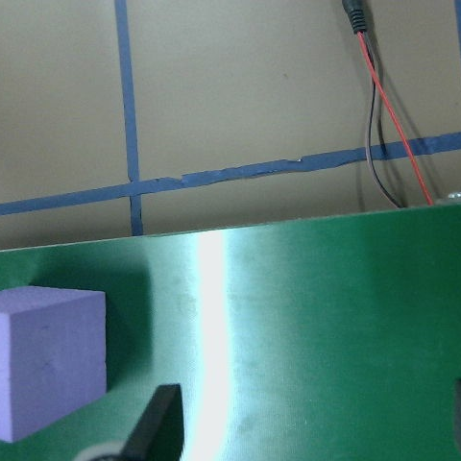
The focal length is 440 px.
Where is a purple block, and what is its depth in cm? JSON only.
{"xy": [37, 335], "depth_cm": 21.4}
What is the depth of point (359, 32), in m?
0.270
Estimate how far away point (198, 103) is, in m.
0.313
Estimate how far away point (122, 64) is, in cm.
33.5
